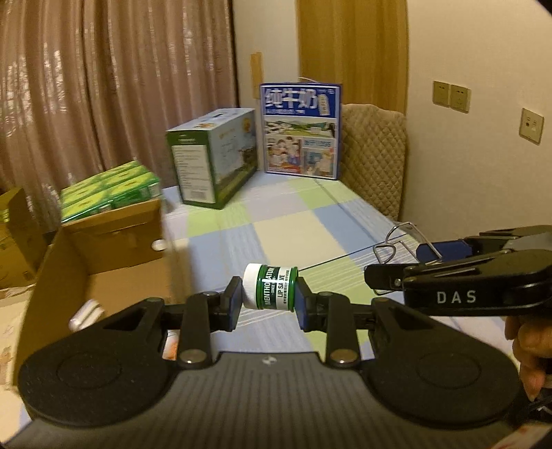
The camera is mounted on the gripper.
sensor-to-quilted cushion at pixel (374, 162) distance - 90.0 centimeters
sensor-to-open cardboard box at pixel (104, 256) distance - 43.0 centimeters
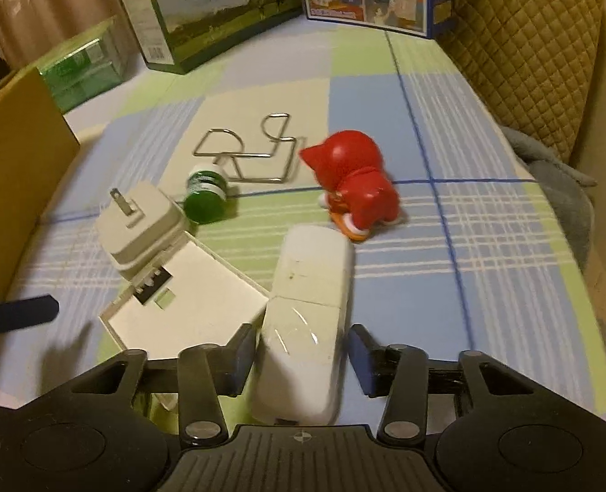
sensor-to-white bar at pixel (307, 323) distance - 14.6 centimeters
sensor-to-surface at (376, 232) distance - 21.2 centimeters
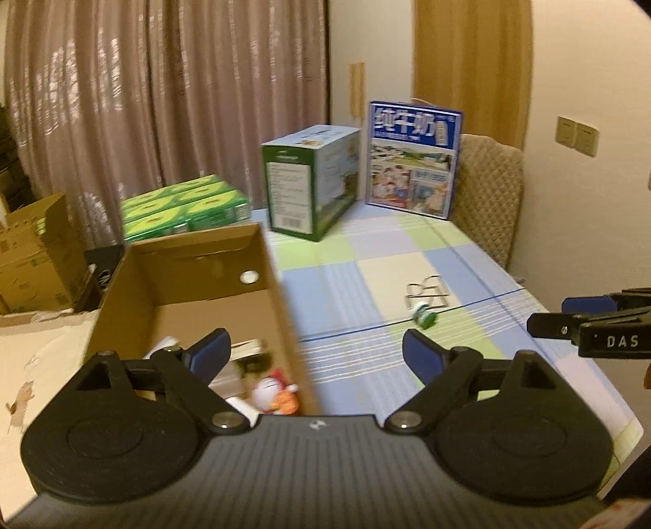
sensor-to-surface at (63, 195) distance - 86.3 centimeters
sensor-to-padded chair at pixel (486, 195) distance - 86.1 centimeters
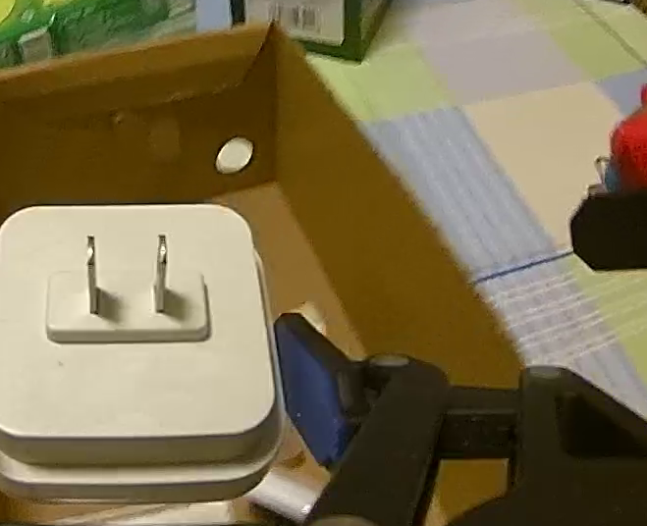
sensor-to-surface at (170, 361) distance - 13.2 centimeters
sensor-to-white two-prong charger plug at pixel (125, 325) distance - 13.1 centimeters
